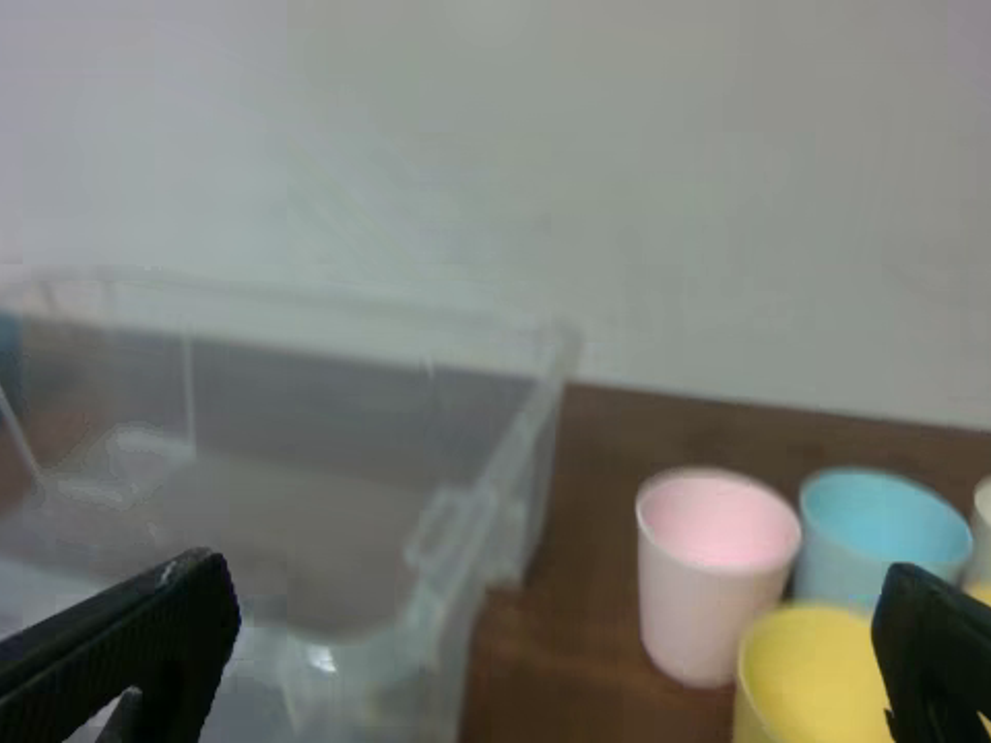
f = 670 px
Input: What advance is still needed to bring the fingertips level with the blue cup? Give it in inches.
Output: The forward offset of the blue cup from the gripper's fingertips along the gripper's axis is 8.6 in.
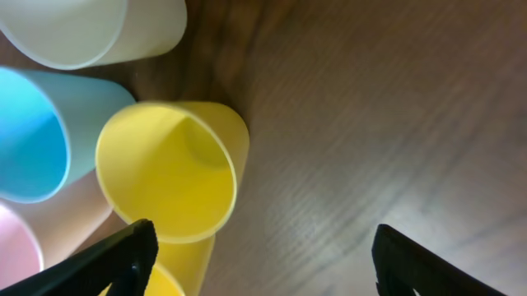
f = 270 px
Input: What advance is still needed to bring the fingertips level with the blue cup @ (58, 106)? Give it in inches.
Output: The forward offset of the blue cup from the gripper's fingertips along the gripper's axis is 2.5 in.
